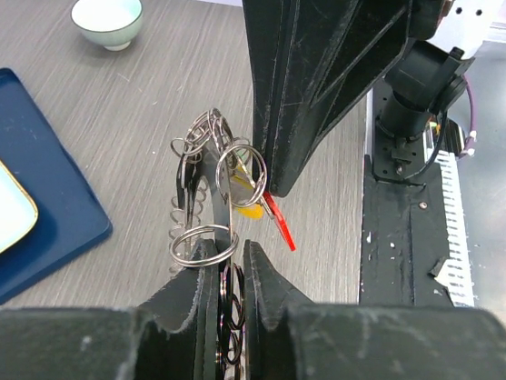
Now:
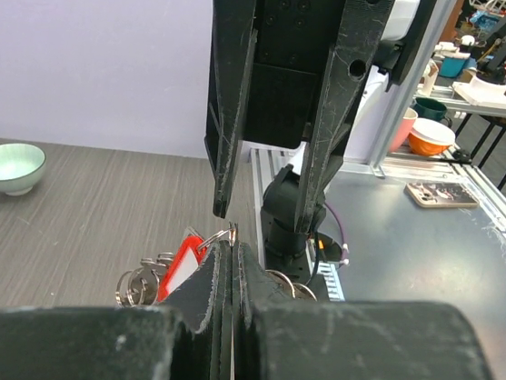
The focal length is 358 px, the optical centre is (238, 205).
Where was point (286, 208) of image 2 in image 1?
[412, 81]
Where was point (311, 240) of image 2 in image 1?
[430, 123]
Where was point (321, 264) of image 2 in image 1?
[439, 151]
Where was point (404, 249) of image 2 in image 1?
out of view
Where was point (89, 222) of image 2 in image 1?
[187, 83]
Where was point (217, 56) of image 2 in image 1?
moved
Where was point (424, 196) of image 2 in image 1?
out of view
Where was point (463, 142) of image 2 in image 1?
out of view
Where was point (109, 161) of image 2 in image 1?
[206, 15]
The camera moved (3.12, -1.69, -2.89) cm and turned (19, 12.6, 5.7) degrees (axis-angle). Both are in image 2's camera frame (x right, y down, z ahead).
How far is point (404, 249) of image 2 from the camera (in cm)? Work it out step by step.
Match in image 1: out of view, so can't triangulate
Depth ≈ 63.1 cm
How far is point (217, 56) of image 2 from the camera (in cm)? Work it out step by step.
Match in image 1: it moved, so can't triangulate
Depth ≈ 16.9 cm
